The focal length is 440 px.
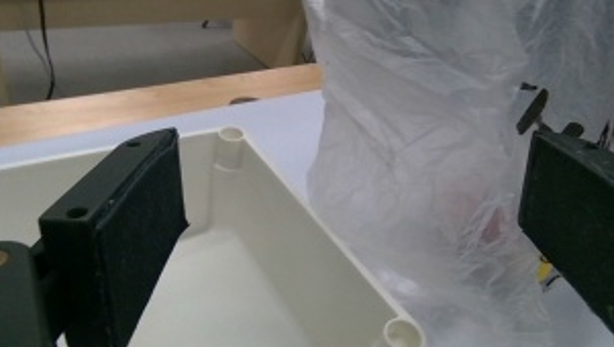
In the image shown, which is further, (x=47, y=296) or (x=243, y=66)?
(x=243, y=66)

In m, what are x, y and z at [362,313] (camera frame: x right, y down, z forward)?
(0.028, 0.070, 0.228)

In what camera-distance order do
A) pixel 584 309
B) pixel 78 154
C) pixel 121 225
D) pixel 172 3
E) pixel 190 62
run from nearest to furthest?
pixel 121 225 → pixel 78 154 → pixel 584 309 → pixel 172 3 → pixel 190 62

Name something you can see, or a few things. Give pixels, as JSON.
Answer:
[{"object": "bag", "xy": [445, 107]}]

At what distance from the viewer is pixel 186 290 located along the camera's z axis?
0.960 ft

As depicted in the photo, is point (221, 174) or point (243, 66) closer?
point (221, 174)

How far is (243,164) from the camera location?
0.30 m

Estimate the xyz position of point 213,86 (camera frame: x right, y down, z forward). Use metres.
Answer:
(-0.120, -0.111, 0.558)

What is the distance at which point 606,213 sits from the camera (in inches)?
3.01

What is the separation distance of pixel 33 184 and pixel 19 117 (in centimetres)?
23.7

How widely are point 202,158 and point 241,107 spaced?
19.9 cm

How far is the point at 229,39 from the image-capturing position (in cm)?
240.2

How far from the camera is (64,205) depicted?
0.231ft

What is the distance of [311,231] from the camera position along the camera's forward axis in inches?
9.95

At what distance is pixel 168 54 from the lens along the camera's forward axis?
2121 mm

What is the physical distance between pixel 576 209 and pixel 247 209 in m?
0.25

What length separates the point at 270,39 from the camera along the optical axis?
7.018 feet

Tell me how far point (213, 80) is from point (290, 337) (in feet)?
1.26
